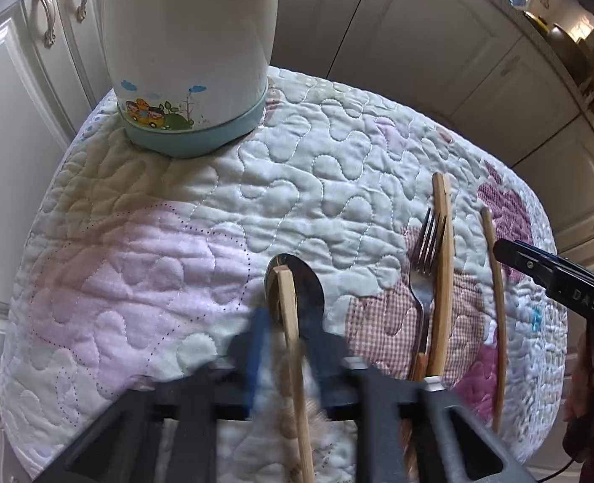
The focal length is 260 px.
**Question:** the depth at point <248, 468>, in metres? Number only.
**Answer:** 0.094

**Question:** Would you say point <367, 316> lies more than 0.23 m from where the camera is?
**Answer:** Nope

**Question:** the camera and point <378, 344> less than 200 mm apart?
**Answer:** Yep

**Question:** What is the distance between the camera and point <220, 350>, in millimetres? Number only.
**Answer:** 114

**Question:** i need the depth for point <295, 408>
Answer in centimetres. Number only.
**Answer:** 10.4

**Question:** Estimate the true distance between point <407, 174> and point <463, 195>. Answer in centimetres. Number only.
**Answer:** 7.1

